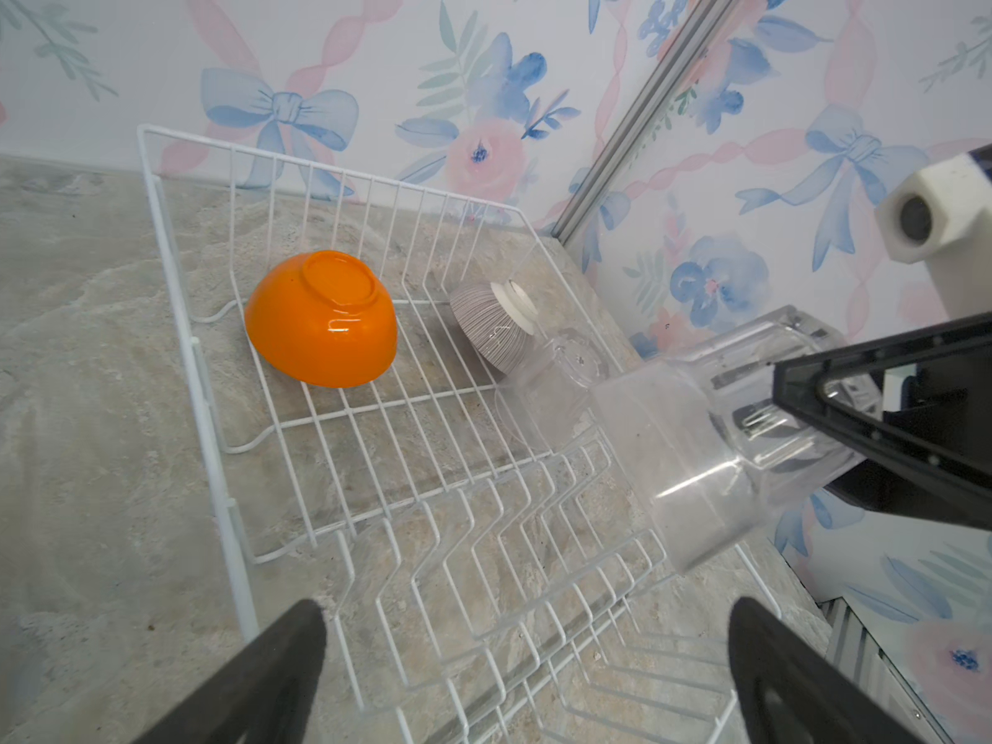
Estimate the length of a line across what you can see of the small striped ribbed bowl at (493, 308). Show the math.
Real size ≈ 7.5 cm
Opposite edges: (469, 340), (529, 298)
Size in the image = √((529 − 469)² + (340 − 298)²) = 73 px
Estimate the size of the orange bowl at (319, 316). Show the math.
Real size ≈ 9.9 cm
Opposite edges: (320, 251), (320, 385)
Size in the image = 385 − 251 = 134 px
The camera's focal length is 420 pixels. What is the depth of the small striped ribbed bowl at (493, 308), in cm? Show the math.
Distance = focal length × real size ÷ size in the image = 420 × 7.5 ÷ 73 = 43.2 cm
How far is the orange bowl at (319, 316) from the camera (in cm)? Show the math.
Distance = focal length × real size ÷ size in the image = 420 × 9.9 ÷ 134 = 31.0 cm
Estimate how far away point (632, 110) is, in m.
0.693
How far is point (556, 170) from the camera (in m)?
0.710
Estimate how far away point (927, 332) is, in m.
0.138
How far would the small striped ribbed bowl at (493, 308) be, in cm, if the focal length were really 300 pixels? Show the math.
Distance = focal length × real size ÷ size in the image = 300 × 7.5 ÷ 73 = 30.8 cm
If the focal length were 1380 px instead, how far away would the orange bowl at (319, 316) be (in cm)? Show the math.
Distance = focal length × real size ÷ size in the image = 1380 × 9.9 ÷ 134 = 102.0 cm
